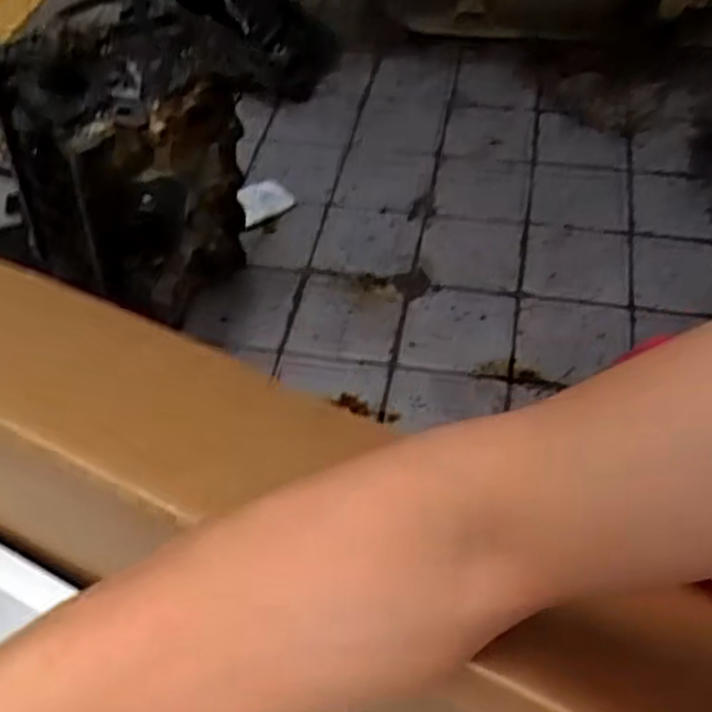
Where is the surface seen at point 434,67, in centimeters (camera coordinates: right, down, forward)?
(14.5, -52.9, 146.7)

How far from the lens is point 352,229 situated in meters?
1.220

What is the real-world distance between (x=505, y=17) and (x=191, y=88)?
807 millimetres

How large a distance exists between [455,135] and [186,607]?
3.941 feet

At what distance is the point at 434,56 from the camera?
1478mm

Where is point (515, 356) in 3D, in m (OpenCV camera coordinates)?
(0.212, 0.002, 1.039)

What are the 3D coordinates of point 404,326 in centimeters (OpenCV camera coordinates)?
(6.8, -3.9, 108.6)

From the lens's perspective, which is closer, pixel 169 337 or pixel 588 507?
pixel 588 507

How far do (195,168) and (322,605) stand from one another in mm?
804

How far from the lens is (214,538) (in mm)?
298

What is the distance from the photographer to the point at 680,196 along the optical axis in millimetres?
1228

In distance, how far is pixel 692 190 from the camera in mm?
1233

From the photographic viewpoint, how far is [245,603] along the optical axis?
0.935 ft

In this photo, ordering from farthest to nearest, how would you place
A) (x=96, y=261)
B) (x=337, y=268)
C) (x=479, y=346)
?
(x=337, y=268), (x=479, y=346), (x=96, y=261)

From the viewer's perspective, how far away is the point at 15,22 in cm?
179.0

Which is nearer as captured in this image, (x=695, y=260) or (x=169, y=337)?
(x=169, y=337)

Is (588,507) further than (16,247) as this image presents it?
No

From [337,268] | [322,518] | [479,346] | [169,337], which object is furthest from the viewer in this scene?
[337,268]

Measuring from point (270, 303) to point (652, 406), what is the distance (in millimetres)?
910

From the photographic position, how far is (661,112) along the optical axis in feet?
4.610

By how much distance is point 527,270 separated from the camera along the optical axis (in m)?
1.136

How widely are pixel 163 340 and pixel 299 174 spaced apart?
0.794m

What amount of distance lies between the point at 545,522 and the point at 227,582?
11.9 cm
